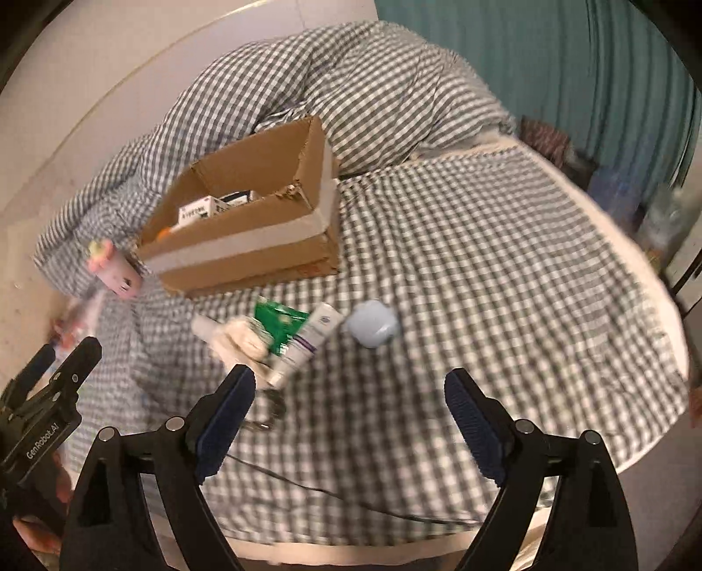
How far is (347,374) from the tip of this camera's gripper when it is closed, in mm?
151

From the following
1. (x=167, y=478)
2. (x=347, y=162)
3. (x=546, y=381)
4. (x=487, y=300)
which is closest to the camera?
(x=167, y=478)

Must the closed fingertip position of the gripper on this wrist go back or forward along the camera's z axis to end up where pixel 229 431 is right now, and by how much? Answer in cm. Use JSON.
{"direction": "back", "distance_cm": 5.1}

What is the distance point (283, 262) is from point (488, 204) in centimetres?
30.7

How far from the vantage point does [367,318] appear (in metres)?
0.289

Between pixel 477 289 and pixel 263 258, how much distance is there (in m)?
0.252

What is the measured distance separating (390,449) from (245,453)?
0.501 ft

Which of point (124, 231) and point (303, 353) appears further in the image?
point (124, 231)

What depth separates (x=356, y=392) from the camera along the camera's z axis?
259 millimetres

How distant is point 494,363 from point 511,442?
0.653 feet

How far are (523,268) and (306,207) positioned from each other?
0.263m

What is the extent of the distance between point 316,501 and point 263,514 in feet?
0.206

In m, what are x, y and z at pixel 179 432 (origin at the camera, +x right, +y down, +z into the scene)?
(-0.052, 0.042, 0.062)

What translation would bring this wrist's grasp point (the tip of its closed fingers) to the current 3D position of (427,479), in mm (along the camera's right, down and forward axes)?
(65, 123, 57)

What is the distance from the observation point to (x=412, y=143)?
0.430m

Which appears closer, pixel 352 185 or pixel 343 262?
pixel 343 262

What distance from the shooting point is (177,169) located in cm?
40.5

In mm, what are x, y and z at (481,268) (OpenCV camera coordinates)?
(159, -32, 302)

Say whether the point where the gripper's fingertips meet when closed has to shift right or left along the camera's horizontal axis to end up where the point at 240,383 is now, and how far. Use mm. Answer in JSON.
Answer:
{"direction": "left", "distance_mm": 43}

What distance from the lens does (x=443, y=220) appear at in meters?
0.362

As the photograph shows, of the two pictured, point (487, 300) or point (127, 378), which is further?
point (127, 378)

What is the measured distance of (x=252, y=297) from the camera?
35.8 cm

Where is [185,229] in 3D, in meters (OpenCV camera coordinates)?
(-0.189, -0.074, 0.260)

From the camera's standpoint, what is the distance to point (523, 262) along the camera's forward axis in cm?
28.7

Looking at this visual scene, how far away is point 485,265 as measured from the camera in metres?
0.302

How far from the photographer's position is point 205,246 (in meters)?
0.282

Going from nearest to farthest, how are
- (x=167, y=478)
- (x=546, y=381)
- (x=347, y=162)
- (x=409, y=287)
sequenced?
1. (x=167, y=478)
2. (x=546, y=381)
3. (x=409, y=287)
4. (x=347, y=162)
